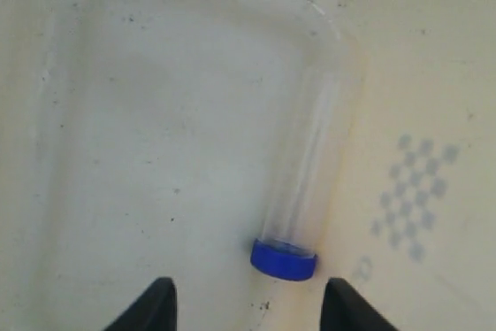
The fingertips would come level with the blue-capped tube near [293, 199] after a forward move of 12cm.
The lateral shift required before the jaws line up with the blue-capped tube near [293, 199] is 2cm to the right.
